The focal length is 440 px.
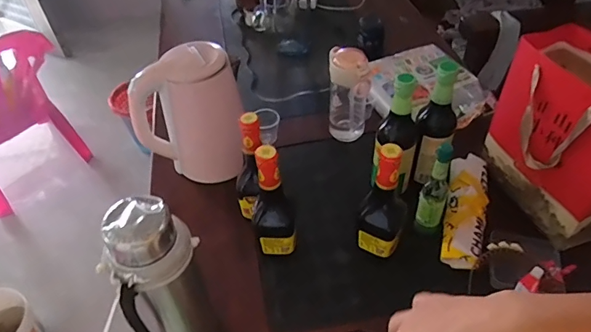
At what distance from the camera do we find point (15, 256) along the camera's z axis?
59.55 inches

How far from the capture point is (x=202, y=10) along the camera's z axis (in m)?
1.39

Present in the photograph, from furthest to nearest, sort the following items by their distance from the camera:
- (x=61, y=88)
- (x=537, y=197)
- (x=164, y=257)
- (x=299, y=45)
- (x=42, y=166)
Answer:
(x=61, y=88), (x=42, y=166), (x=299, y=45), (x=537, y=197), (x=164, y=257)

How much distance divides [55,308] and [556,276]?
1423 mm

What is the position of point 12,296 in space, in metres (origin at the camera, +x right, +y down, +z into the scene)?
(-0.820, 0.378, 1.266)

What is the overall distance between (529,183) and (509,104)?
0.14 meters

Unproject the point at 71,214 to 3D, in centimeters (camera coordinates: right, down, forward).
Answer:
(-84.9, 18.3, 165.7)

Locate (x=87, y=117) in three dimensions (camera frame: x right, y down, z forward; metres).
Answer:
(-1.001, -0.232, 2.103)

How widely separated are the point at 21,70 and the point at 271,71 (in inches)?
39.08

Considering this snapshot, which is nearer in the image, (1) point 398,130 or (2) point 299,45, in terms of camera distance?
(1) point 398,130

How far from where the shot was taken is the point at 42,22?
7.540 feet

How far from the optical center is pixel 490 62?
1.38 meters

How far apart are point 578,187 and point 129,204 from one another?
625 millimetres

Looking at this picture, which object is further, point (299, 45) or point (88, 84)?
point (88, 84)

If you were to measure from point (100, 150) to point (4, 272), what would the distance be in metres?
0.72

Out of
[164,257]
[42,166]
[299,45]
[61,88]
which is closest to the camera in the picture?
[164,257]

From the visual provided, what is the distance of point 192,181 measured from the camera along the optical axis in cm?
85.8

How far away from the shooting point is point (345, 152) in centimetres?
88.0

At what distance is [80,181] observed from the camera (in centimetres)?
179.2

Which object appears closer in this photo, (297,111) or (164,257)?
(164,257)

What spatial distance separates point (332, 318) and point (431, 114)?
354 mm

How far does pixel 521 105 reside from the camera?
69.0cm

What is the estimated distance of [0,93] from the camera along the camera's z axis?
4.793 ft
